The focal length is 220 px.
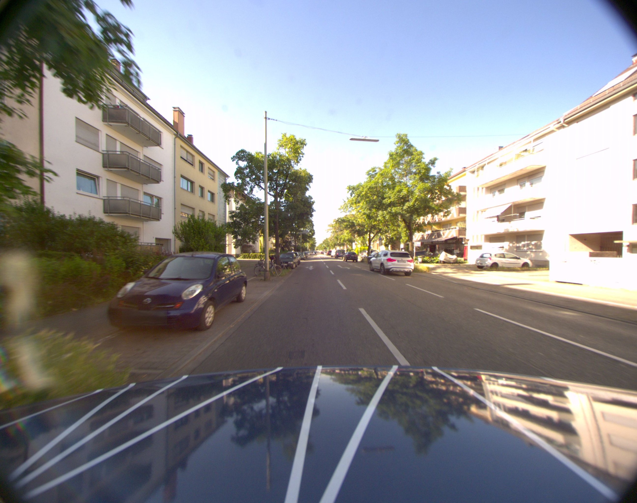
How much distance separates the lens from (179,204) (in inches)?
822

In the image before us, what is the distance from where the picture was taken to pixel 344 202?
32083 millimetres

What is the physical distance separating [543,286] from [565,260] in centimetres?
153

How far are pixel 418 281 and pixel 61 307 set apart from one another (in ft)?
47.5

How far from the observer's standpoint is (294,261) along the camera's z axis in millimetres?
19486

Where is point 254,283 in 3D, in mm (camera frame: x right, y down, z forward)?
(-3448, 1539, 11856)

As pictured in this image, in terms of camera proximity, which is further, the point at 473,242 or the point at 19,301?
the point at 473,242

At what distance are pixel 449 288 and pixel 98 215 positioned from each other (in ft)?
65.5

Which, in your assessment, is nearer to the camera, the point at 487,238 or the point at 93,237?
the point at 93,237

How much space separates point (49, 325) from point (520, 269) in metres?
26.1

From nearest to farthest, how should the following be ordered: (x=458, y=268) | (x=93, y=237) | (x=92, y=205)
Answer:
(x=93, y=237) → (x=92, y=205) → (x=458, y=268)

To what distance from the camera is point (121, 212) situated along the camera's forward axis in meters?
13.6

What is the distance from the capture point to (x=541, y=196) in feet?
61.8

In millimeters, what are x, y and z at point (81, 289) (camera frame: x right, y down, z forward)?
(-6119, 906, 5753)

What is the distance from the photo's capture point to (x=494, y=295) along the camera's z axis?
933 cm

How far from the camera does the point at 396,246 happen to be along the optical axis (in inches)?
2088

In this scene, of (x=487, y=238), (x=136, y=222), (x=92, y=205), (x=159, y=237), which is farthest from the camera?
(x=487, y=238)

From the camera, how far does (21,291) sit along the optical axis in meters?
4.51

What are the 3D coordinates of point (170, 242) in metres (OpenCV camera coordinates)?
(-13.29, -1.07, 19.96)

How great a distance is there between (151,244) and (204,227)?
23.8ft

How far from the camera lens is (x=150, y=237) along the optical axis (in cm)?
1743

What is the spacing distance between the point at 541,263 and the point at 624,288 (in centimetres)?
1249

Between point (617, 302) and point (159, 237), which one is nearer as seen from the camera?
point (617, 302)
